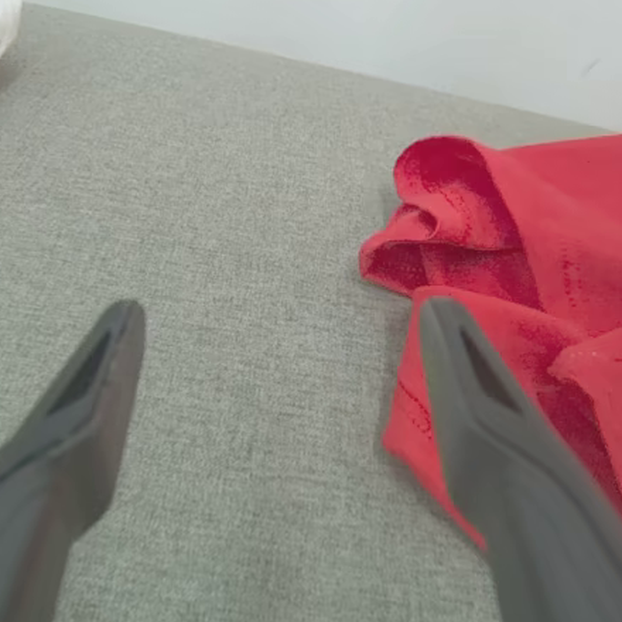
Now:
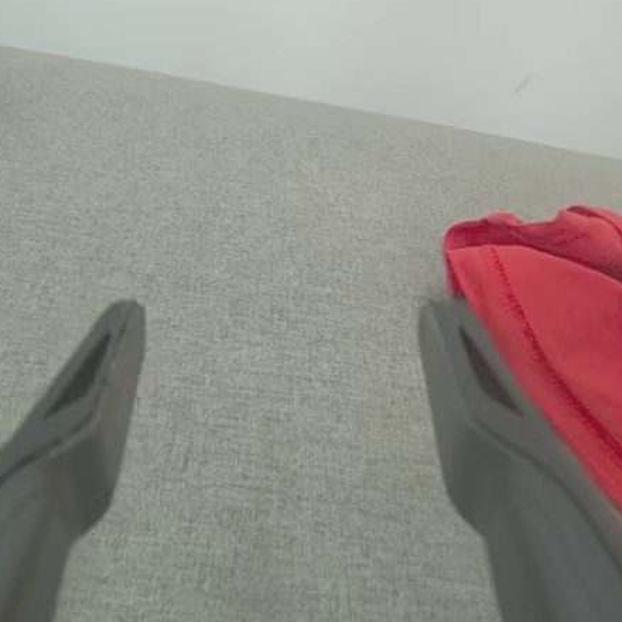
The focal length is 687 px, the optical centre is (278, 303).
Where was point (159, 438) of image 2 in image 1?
[221, 425]
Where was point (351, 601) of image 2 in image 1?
[422, 610]
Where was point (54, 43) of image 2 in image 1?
[108, 8]
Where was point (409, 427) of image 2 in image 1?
hidden
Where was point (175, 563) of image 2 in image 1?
[238, 558]
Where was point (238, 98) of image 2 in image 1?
[299, 70]
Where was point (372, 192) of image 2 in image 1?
hidden
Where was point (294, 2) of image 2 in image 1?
out of view
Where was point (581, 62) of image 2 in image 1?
out of view
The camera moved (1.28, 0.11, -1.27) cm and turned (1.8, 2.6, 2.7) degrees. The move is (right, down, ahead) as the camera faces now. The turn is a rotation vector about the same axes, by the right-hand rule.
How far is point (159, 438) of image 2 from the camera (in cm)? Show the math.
In image 1: (221, 425)
Lens distortion: small
With the camera's turn undone = (221, 425) rotated by (-1.8, -2.6, -2.7) degrees = (195, 451)
Shift in x = 195 - 159 = 36 px
Pixels from centre = 195 - 278 = -83 px
Depth = (focal length · move right - pixels from centre · move ahead) / shift = (687 · 1.28 - (-83) · (-1.27)) / 36 = (879.36 - 105.41) / 36 = 773.95 / 36 = 21.5 cm
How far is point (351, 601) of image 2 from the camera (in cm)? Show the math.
In image 1: (422, 610)
Lens distortion: small
With the camera's turn undone = (422, 610) rotated by (-1.8, -2.6, -2.7) degrees = (406, 627)
Shift in x = 406 - 351 = 55 px
Pixels from centre = 406 - 278 = 128 px
Depth = (focal length · move right - pixels from centre · move ahead) / shift = (687 · 1.28 - 128 · (-1.27)) / 55 = (879.36 - (-162.56)) / 55 = 1041.92 / 55 = 18.9 cm
